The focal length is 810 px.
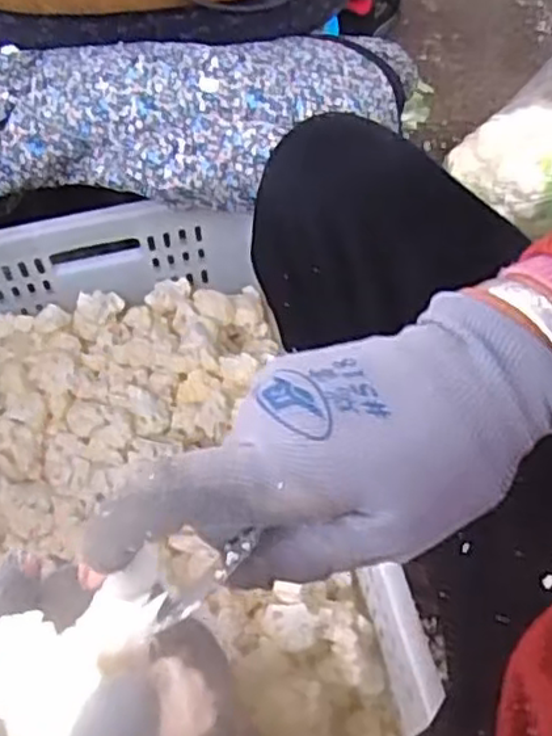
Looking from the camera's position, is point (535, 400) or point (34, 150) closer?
point (535, 400)

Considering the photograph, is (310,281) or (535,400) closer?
(535,400)

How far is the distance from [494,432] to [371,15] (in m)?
1.078

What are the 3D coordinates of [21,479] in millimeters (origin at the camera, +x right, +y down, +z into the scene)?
(-233, 100, 752)

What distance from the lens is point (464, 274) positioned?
1.669 feet

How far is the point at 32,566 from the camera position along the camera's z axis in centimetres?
26.2

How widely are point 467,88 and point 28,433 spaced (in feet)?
2.815

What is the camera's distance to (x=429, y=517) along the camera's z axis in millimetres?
263

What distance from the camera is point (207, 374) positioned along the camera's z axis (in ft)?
2.477

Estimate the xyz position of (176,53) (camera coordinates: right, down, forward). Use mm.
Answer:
(-86, -272, 672)

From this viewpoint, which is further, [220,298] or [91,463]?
[220,298]

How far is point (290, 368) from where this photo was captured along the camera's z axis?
0.906ft

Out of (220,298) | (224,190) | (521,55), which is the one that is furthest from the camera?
(521,55)

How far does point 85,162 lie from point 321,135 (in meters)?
0.261

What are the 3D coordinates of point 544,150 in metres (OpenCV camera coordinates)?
(0.228, -0.185, 0.682)

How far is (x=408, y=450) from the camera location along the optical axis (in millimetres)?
257

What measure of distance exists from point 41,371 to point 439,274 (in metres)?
0.439

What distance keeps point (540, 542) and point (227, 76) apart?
44.2 centimetres

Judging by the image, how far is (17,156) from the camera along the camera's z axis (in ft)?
2.197

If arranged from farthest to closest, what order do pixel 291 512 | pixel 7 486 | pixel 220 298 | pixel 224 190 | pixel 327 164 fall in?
pixel 220 298
pixel 7 486
pixel 224 190
pixel 327 164
pixel 291 512

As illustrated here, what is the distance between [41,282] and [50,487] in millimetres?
208

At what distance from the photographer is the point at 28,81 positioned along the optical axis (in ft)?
2.215

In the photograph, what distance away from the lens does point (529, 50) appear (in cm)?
127.6
